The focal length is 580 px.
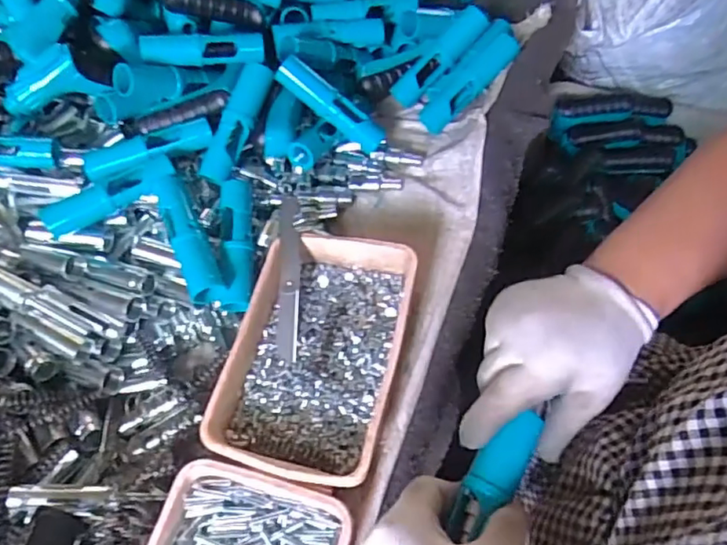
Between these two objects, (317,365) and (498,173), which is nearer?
(317,365)

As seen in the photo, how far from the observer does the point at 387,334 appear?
49.2 centimetres

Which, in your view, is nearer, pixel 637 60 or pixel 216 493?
pixel 216 493

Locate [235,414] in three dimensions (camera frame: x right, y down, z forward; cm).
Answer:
(-10.6, 11.6, 47.8)

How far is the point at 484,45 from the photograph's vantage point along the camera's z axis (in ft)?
1.990

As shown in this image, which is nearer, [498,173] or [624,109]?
[498,173]

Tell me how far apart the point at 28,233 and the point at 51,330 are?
105 mm

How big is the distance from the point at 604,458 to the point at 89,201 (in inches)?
19.12

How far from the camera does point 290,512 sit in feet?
1.403

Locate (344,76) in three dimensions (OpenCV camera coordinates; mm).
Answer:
(-21, -210, 625)

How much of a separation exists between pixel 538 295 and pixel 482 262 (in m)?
0.168

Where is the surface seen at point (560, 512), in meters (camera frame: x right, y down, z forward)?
(0.155, 0.189, 0.460)

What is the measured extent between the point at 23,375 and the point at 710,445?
0.500 metres

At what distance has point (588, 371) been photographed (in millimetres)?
338

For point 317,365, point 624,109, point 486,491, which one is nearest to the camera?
point 486,491

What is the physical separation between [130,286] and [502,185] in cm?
35.6

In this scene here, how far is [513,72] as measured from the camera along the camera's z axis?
0.592 meters

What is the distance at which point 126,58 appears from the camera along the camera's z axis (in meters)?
0.589

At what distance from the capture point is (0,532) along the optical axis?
0.429m

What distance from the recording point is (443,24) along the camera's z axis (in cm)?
59.9

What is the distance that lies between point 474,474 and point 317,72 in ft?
1.406

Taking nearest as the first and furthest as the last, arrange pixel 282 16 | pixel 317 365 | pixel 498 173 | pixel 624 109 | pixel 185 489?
pixel 185 489, pixel 317 365, pixel 498 173, pixel 282 16, pixel 624 109

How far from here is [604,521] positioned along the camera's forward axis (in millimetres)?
422
